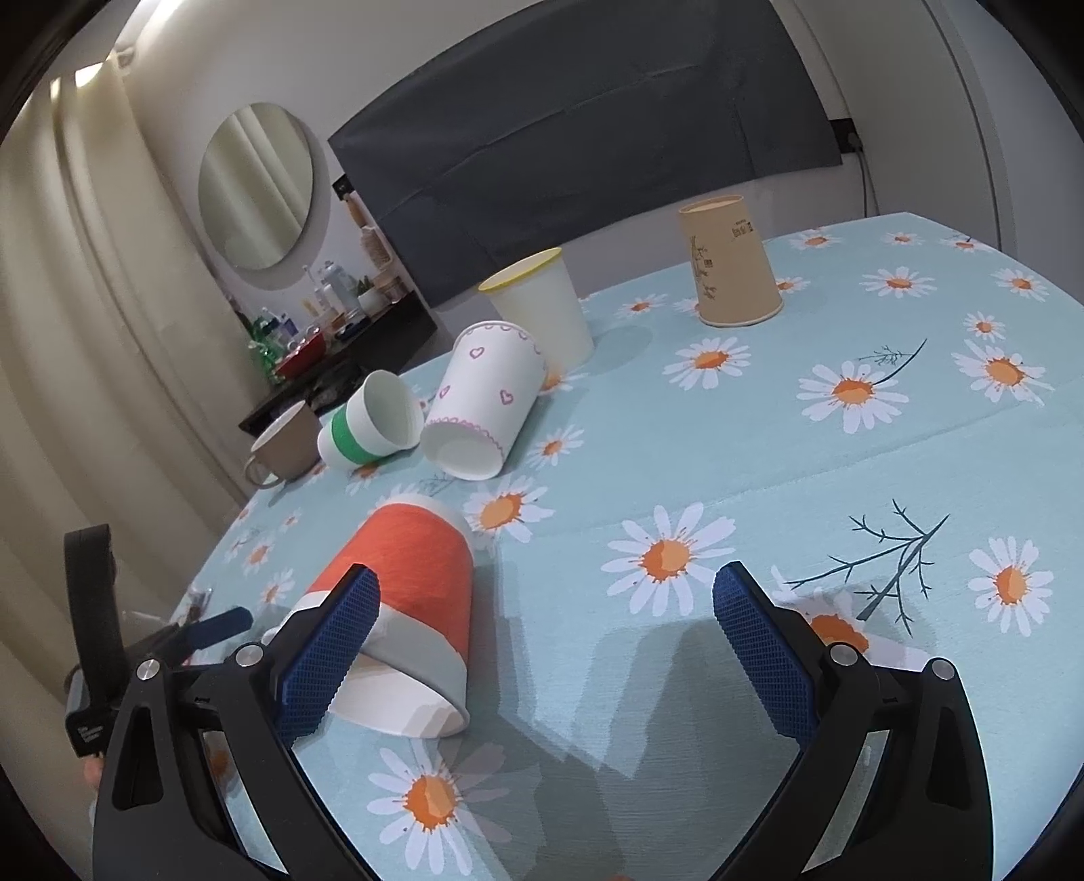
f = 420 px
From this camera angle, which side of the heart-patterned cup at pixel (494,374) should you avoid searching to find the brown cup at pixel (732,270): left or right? Left.
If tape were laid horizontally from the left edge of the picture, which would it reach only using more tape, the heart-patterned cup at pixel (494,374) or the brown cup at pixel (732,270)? The brown cup.
